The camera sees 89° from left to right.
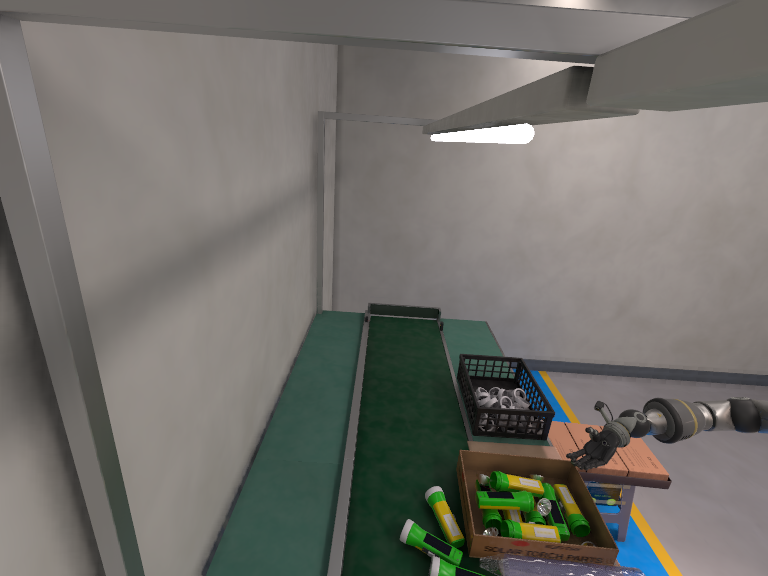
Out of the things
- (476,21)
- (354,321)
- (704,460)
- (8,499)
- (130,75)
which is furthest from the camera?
(704,460)

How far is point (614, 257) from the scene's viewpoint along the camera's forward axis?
2.842 meters

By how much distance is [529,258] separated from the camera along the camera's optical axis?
285.4cm

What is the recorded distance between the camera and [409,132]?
2.560 m

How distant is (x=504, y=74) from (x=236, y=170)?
214.4 cm

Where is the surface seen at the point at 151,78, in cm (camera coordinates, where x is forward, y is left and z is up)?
(57.9, 34.6, 31.2)

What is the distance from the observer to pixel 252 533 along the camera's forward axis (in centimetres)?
95.7

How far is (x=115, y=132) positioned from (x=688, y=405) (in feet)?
4.569

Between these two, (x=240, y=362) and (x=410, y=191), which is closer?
(x=240, y=362)

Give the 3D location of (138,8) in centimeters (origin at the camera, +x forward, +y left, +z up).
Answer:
(29.1, 18.4, 20.9)

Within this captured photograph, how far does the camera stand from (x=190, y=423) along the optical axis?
78.1 centimetres

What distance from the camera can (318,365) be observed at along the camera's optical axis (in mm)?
1673

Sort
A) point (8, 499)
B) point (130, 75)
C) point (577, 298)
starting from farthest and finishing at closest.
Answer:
point (577, 298)
point (130, 75)
point (8, 499)

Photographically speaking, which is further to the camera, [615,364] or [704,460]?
[615,364]

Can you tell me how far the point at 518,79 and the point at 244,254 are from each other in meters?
2.230

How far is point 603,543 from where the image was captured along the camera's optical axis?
95.5cm

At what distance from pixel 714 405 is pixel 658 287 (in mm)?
2216

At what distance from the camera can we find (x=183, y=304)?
72.0cm

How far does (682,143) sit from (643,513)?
2.270m

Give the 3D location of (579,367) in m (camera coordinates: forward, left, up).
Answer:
(3.164, -1.590, -0.647)

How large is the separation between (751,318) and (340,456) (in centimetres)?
347.9

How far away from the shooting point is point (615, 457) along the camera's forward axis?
66.33 inches

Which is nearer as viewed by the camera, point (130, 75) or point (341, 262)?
point (130, 75)
